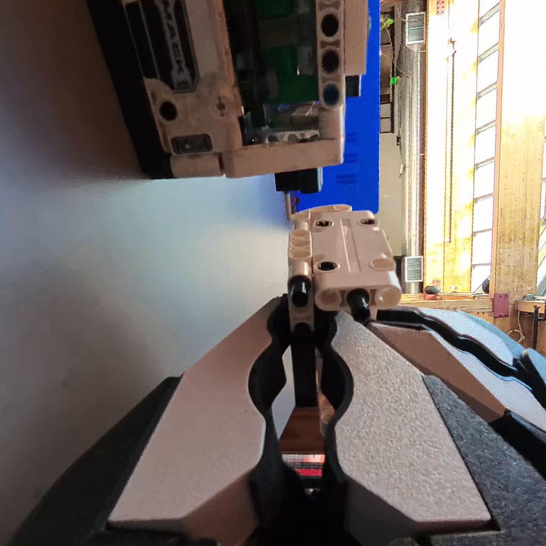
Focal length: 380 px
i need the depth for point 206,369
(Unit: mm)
97 mm
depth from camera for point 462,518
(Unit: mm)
55 mm
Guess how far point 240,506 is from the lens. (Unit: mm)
62 mm
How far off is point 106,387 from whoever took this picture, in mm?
102 mm
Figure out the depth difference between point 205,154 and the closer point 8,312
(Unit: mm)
54 mm
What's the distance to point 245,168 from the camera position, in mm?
132 mm
